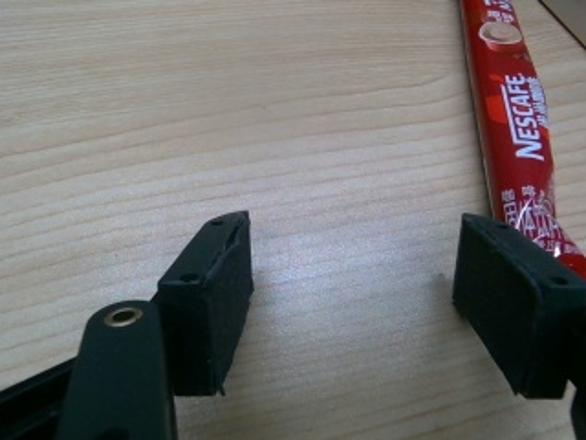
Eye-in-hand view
Query: the depth at the surface at 286,297?
Result: 0.105 metres or so.
Query: Which one is farther, camera-wise: the surface at 339,63 or the surface at 17,171?
Result: The surface at 339,63 is deeper.
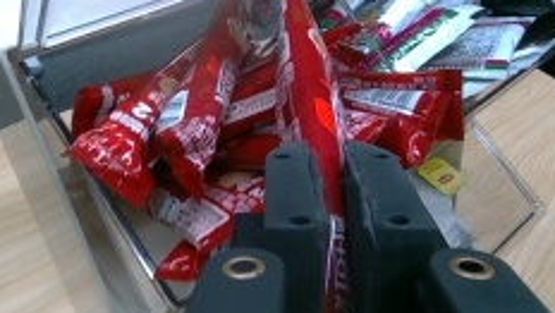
Query: the depth at the surface at 29,25?
Result: 0.138 metres or so.
Query: Which one is farther, camera-wise: the surface at 211,41 or the surface at 443,1?
Result: The surface at 443,1 is deeper.
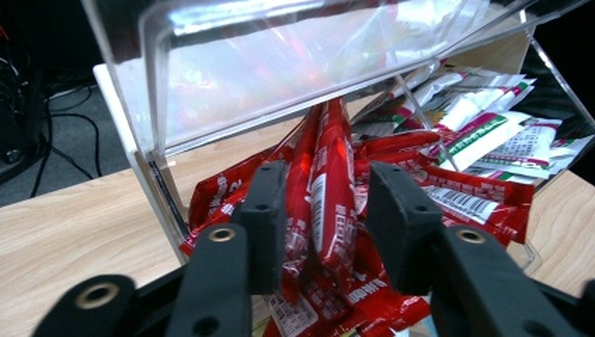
Query: the depth at the surface at 77,110?
Result: 1.489 metres or so.
Query: Which one is farther, camera-wise: the surface at 37,129 or the surface at 348,197?
Result: The surface at 37,129 is deeper.
